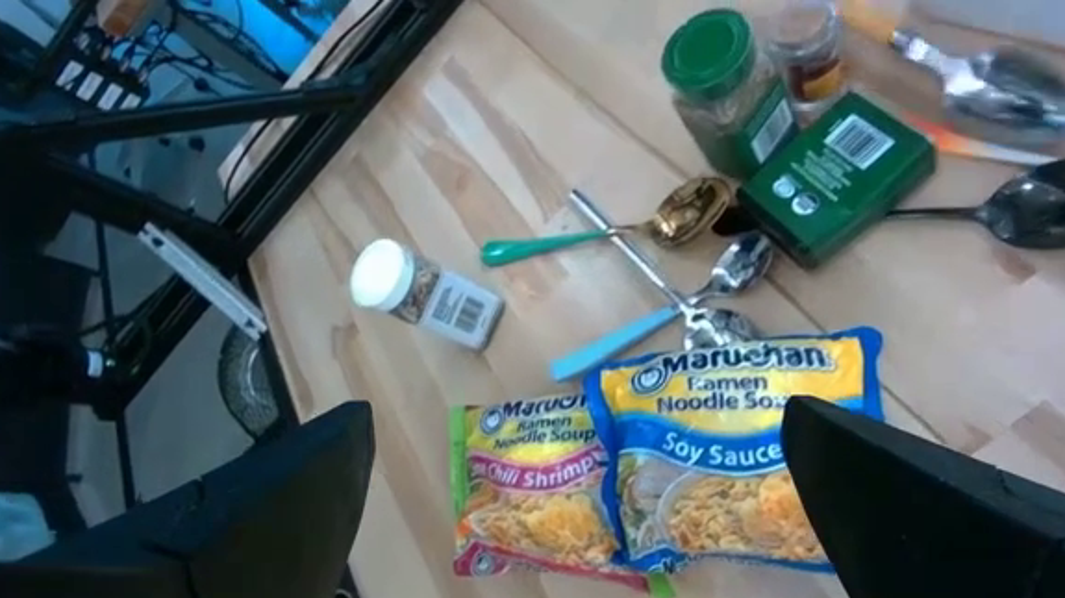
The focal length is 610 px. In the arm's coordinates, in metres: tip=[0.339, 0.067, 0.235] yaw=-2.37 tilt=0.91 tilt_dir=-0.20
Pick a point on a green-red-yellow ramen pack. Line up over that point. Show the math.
Green-red-yellow ramen pack: pixel (538, 485)
Where the gripper would land: (851, 504)
Error right in the image ≈ -0.146 m
Error up in the image ≈ 0.014 m
Image right, in the arm's axes = (cos(yaw), sin(yaw)) = (cos(-2.37), sin(-2.37)) = (-0.717, -0.697)
Image up, in the arm's axes = (-sin(yaw), cos(yaw)) = (0.697, -0.717)
Move = error right · image right + error up · image up = -0.146 · (-0.717, -0.697) + 0.014 · (0.697, -0.717) = (0.114, 0.092) m
Target = tip + move = (0.339, 0.067) + (0.114, 0.092) = (0.453, 0.159) m
Length of the move = √(0.114² + 0.092²) = 0.146 m
Already lined up (within 0.02 m)? 0.146 ≥ 0.02, so no
